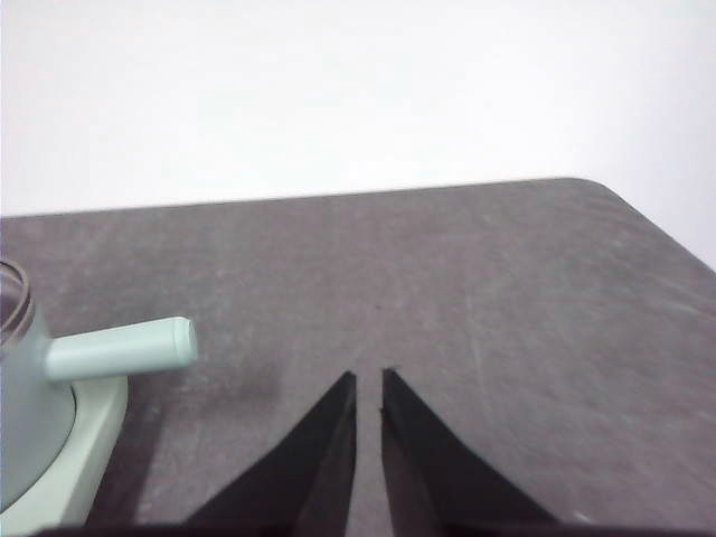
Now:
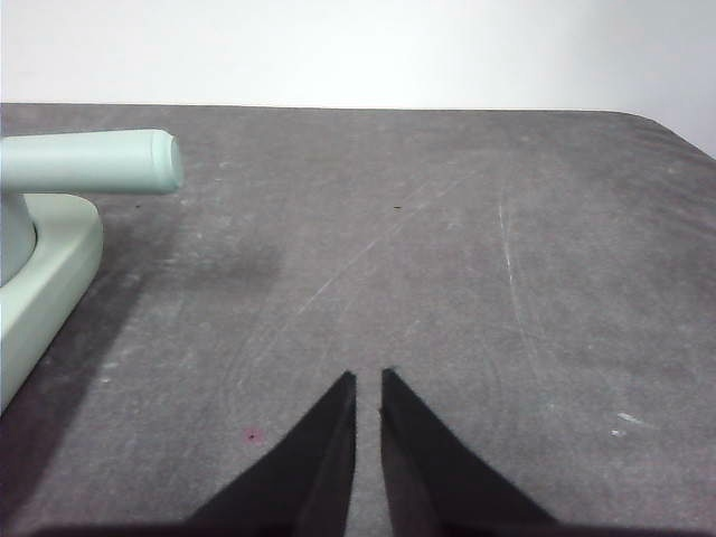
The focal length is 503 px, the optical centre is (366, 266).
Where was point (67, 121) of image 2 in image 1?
[70, 234]
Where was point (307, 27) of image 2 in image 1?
[284, 130]
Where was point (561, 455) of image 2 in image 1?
out of view
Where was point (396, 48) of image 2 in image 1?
[366, 141]
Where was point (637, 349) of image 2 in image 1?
[586, 445]
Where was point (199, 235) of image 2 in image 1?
[206, 357]
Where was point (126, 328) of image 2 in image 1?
[154, 466]
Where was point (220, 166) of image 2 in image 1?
[217, 275]
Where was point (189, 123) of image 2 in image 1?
[184, 226]
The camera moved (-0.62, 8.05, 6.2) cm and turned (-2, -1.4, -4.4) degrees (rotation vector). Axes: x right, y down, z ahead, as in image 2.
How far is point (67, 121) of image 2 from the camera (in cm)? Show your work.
Same point in image 1: (70, 234)
Lens distortion: small
Corrected for the turn = (70, 234) rotated by (2, 1.4, 4.4) degrees = (89, 195)
Shift in y = 195 - 121 = 74 px
Pixels from centre = 195 - 266 = -71 px
Depth = (focal length * move down - pixels from centre * move ahead) / shift = (503 * 8.05 - (-71) * 6.2) / 74 = (4049.15 - (-440.2)) / 74 = 4489.35 / 74 = 60.7 cm
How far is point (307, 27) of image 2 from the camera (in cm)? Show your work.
Same point in image 1: (284, 130)
Lens distortion: small
Corrected for the turn = (284, 130) rotated by (2, 1.4, 4.4) degrees = (307, 106)
Shift in y = 106 - 27 = 79 px
Pixels from centre = 106 - 266 = -160 px
Depth = (focal length * move down - pixels from centre * move ahead) / shift = (503 * 8.05 - (-160) * 6.2) / 79 = (4049.15 - (-992)) / 79 = 5041.15 / 79 = 63.8 cm
